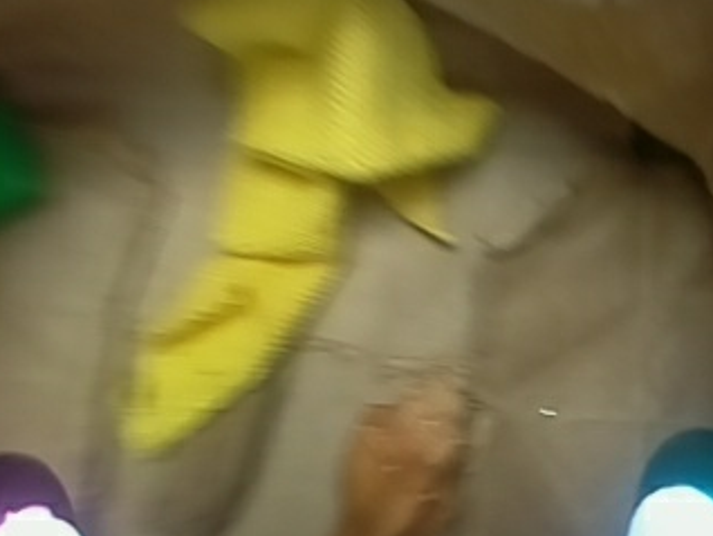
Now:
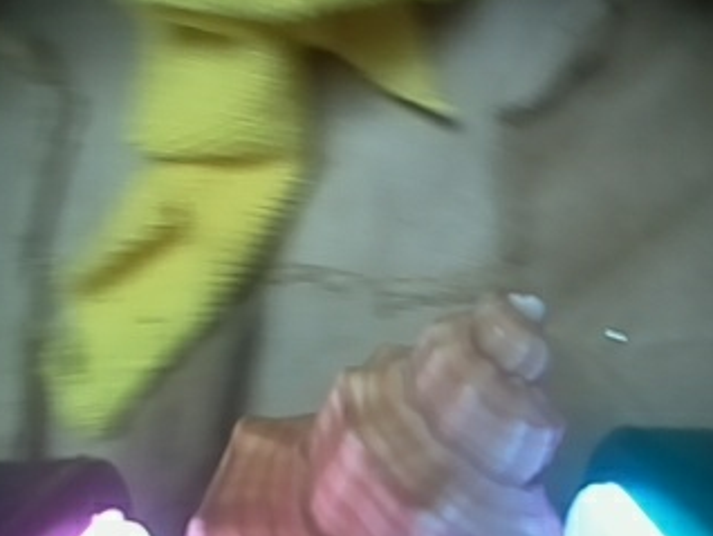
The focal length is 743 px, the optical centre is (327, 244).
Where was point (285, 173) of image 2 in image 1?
[323, 272]
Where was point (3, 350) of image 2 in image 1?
[90, 383]
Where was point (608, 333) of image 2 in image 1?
[542, 410]
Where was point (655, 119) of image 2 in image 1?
[593, 262]
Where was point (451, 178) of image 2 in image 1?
[444, 286]
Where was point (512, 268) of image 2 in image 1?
[479, 358]
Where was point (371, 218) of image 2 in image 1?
[383, 310]
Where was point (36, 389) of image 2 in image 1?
[108, 416]
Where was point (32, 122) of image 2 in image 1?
[129, 207]
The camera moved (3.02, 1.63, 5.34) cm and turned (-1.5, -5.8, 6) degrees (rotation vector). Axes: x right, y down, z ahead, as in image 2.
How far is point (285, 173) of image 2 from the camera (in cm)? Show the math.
In image 1: (323, 272)
Lens distortion: small
Corrected for the turn = (323, 272) rotated by (1.5, 5.8, -6) degrees = (400, 249)
Shift in x = 400 - 285 = 115 px
Pixels from centre = 400 - 327 = 73 px
Depth = (focal length * move right - pixels from centre * move ahead) / shift = (743 * 3.02 - 73 * 5.34) / 115 = (2243.86 - 389.82) / 115 = 1854.04 / 115 = 16.1 cm
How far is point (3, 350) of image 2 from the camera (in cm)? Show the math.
In image 1: (90, 383)
Lens distortion: small
Corrected for the turn = (90, 383) rotated by (1.5, 5.8, -6) degrees = (186, 379)
Shift in x = 186 - 3 = 183 px
Pixels from centre = 186 - 327 = -141 px
Depth = (focal length * move right - pixels from centre * move ahead) / shift = (743 * 3.02 - (-141) * 5.34) / 183 = (2243.86 - (-752.94)) / 183 = 2996.8 / 183 = 16.4 cm
